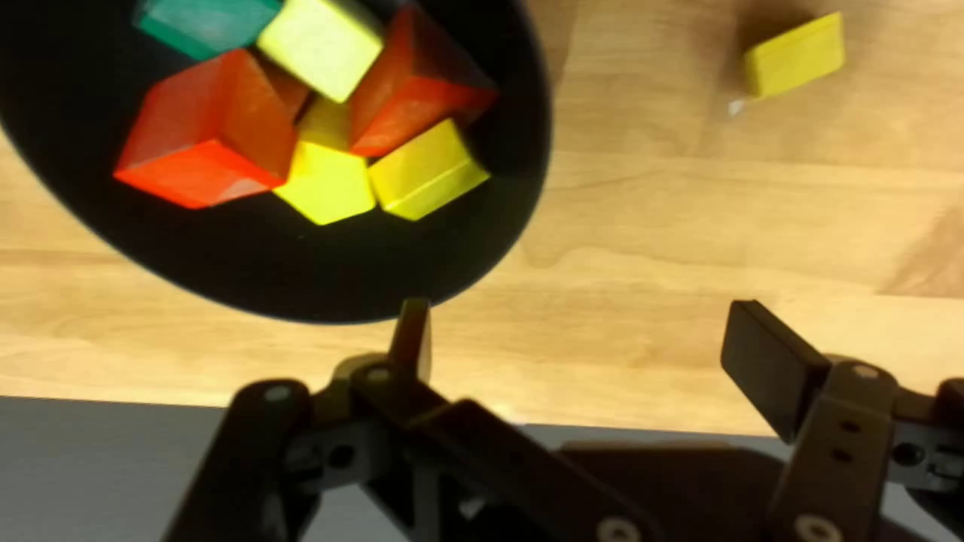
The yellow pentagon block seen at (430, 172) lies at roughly 200 millimetres from the camera.
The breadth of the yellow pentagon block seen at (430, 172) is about 27 millimetres.
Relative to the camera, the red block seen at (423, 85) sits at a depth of 179 millimetres.
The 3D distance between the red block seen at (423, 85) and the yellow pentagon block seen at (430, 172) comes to 32 millimetres.
